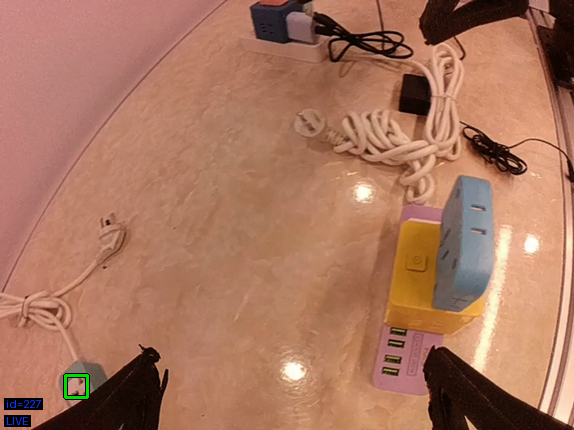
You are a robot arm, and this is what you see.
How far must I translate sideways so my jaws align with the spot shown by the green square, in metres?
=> Left 0.220 m.
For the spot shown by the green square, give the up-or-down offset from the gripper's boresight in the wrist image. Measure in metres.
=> Down 0.180 m.
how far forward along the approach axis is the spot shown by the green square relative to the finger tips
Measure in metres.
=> Approximately 0.080 m.
